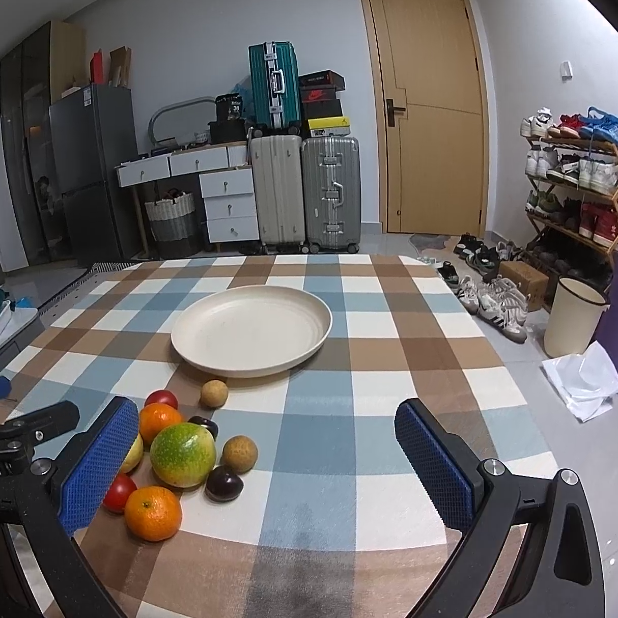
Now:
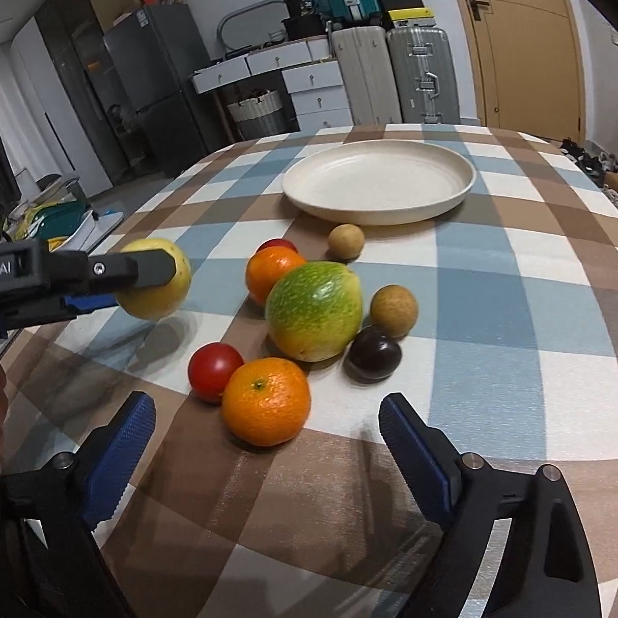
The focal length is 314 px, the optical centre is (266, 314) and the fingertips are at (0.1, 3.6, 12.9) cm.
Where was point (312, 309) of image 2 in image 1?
[177, 458]
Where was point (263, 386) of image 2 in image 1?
[149, 505]
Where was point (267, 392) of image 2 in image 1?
[152, 509]
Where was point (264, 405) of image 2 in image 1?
[150, 517]
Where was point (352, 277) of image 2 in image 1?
[206, 436]
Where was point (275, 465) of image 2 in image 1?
[162, 552]
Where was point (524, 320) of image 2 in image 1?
[349, 452]
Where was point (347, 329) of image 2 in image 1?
[203, 470]
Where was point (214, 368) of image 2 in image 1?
[116, 491]
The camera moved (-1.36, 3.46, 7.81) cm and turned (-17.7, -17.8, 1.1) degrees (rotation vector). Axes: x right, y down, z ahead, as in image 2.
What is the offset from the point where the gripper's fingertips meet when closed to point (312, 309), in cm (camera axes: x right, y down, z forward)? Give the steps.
Same point in image 1: (177, 458)
Lens distortion: too large to triangulate
Depth by eye ≈ 13.3 cm
Right of the camera = (x − centre x) × depth ÷ focal length = (312 − 266) × 13.3 ÷ 314 = 1.9 cm
Down from the camera = (y − centre y) × depth ÷ focal length = (309 − 314) × 13.3 ÷ 314 = -0.2 cm
Offset = (right, down, depth) − fingertips = (1.9, -0.2, 13.3) − (0.1, 3.6, 12.9) = (1.8, -3.8, 0.4) cm
Between the fingers? no
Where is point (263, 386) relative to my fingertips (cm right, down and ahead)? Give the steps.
Same point in image 1: (149, 505)
Lens distortion: too large to triangulate
Depth by eye ≈ 12.5 cm
Right of the camera = (x − centre x) × depth ÷ focal length = (263 − 266) × 12.5 ÷ 314 = -0.1 cm
Down from the camera = (y − centre y) × depth ÷ focal length = (386 − 314) × 12.5 ÷ 314 = 2.9 cm
Offset = (right, down, depth) − fingertips = (-0.1, 2.9, 12.5) − (0.1, 3.6, 12.9) = (-0.2, -0.7, -0.4) cm
Between the fingers? yes
